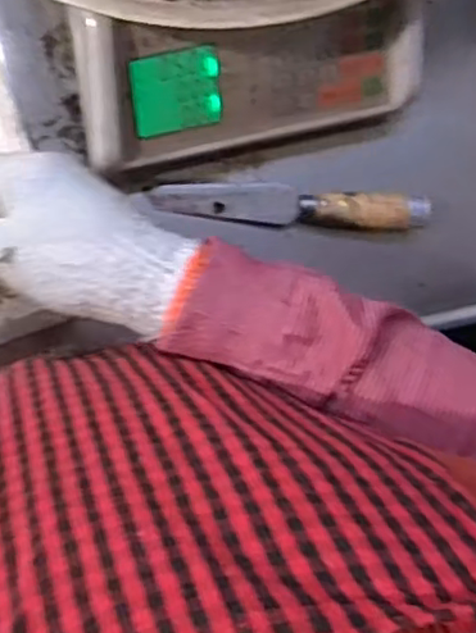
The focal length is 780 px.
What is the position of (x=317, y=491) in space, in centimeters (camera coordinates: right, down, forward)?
(2.5, 5.5, 24.9)

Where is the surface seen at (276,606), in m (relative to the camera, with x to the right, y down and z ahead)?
(0.010, 0.078, 0.210)

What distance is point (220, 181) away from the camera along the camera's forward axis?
1.868 feet

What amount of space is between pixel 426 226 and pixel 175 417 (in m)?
0.369

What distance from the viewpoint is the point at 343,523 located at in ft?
0.775

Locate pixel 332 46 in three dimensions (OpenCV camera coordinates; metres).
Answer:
(0.063, -0.182, 0.546)

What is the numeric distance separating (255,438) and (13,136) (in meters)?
0.307

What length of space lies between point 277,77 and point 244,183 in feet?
0.250

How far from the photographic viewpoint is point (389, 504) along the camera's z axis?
0.249 metres

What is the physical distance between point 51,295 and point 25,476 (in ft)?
0.363

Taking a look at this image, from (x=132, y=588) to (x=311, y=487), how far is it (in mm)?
66

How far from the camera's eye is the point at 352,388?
364 mm

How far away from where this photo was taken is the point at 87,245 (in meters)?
0.357

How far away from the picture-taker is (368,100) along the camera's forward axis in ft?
1.897

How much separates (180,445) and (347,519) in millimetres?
70

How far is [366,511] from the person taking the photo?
0.243 metres

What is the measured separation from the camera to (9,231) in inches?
13.96

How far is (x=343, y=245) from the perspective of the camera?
23.55 inches
